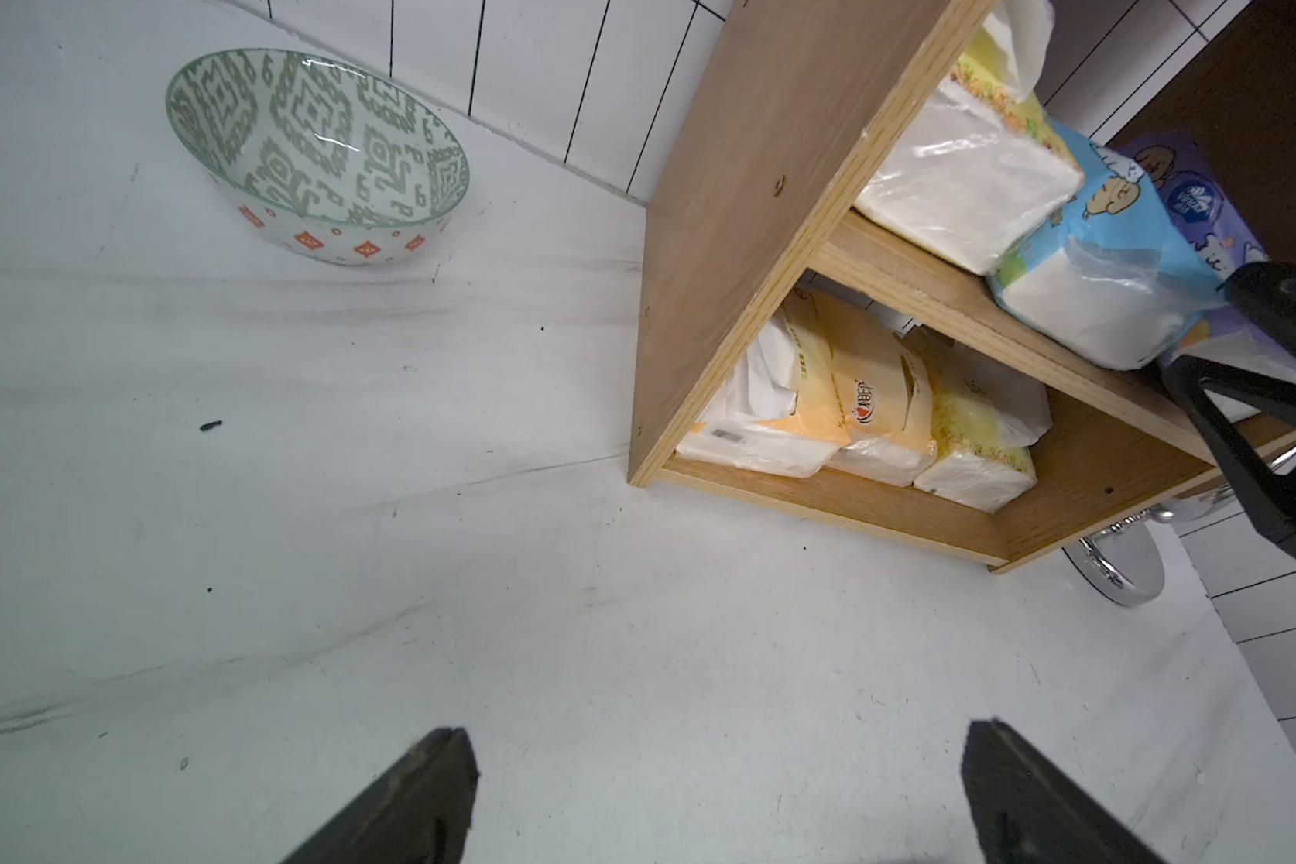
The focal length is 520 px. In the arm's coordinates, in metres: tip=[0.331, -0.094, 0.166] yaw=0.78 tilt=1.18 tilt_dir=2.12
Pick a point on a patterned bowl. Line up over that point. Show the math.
Patterned bowl: at (330, 159)
Where the gripper would land: (513, 812)
Gap right in the picture ≈ -0.164 m
Gap up in the picture ≈ 0.279 m
Picture right, in the arm's axes = (cos(yaw), sin(yaw)) = (cos(0.78), sin(0.78)) = (0.711, 0.703)
Picture up, in the arm's axes = (-sin(yaw), cos(yaw)) = (-0.703, 0.711)
Move = gap right * picture right + gap up * picture up = -0.164 * (0.711, 0.703) + 0.279 * (-0.703, 0.711) = (-0.313, 0.083) m
Target = tip + move = (0.331, -0.094) + (-0.313, 0.083) = (0.018, -0.011) m
Distance to move = sqrt((-0.313)^2 + 0.083^2) = 0.324 m
Already lined up (within 0.02 m)? 0.324 >= 0.02, so no
